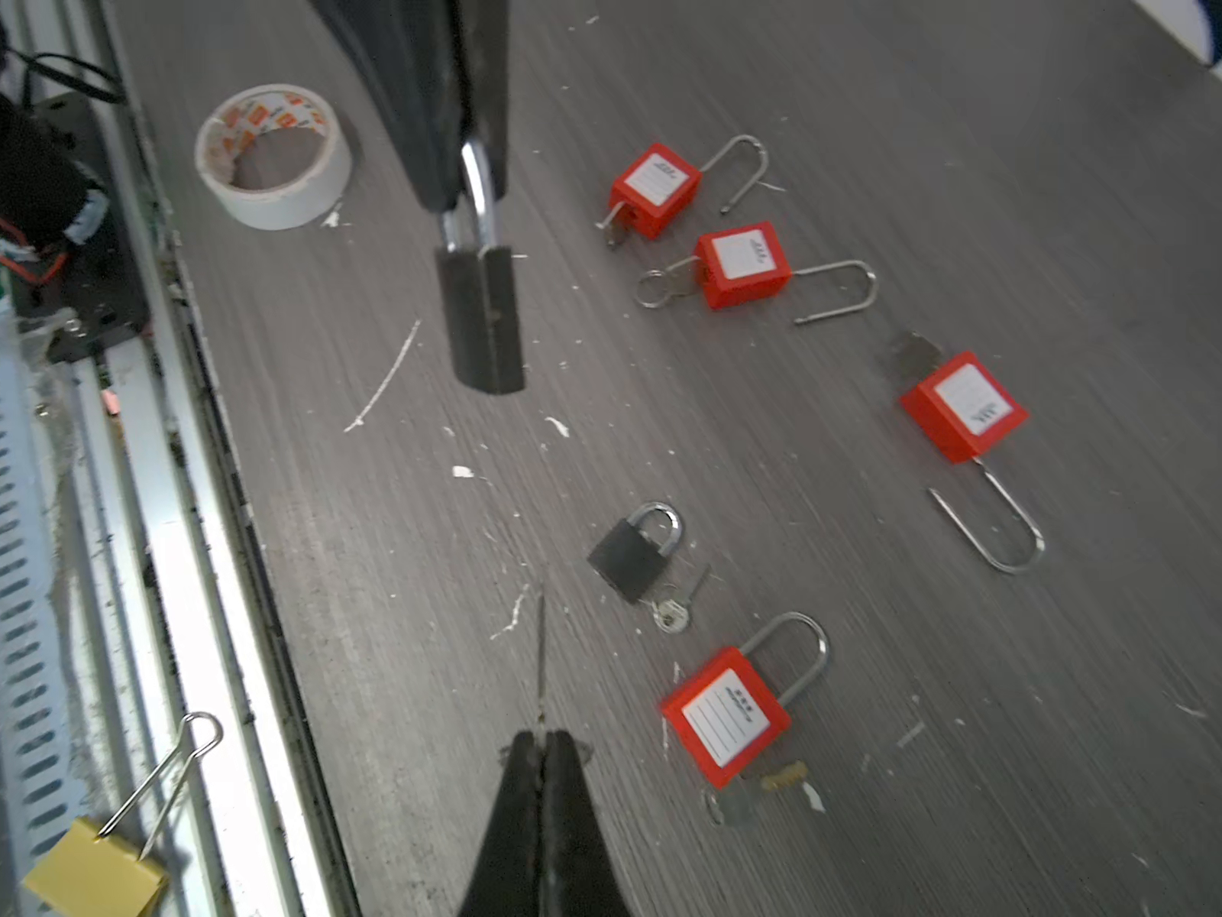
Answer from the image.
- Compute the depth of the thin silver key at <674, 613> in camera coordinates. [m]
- About 0.266 m.
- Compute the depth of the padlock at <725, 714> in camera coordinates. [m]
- About 0.235 m.
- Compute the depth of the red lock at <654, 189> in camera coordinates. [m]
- About 0.319 m.
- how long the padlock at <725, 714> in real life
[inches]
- About 3.6 in.
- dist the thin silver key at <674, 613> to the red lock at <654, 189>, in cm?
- About 23.9 cm.
